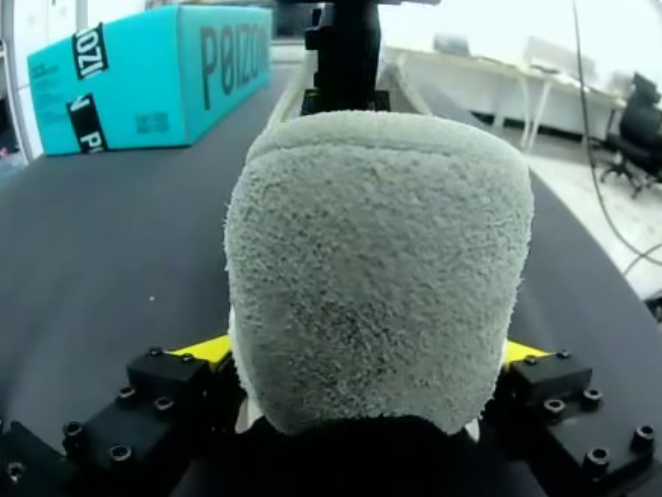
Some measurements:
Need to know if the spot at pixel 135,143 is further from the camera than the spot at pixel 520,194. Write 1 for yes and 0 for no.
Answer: 1
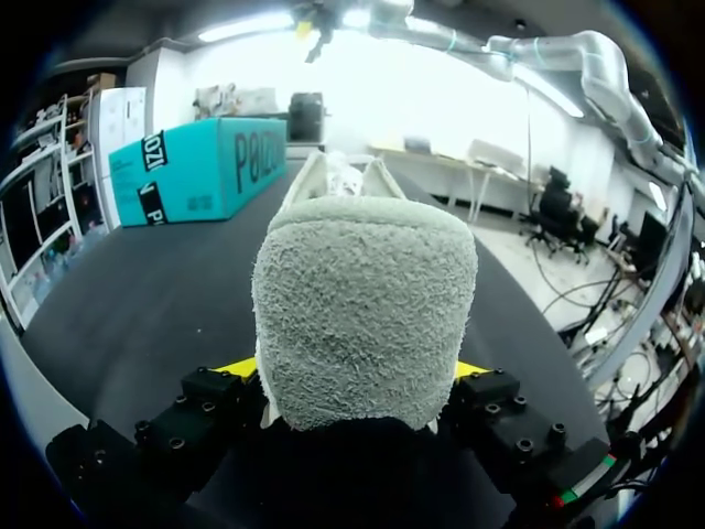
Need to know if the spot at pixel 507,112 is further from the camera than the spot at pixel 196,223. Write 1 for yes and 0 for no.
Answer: 1
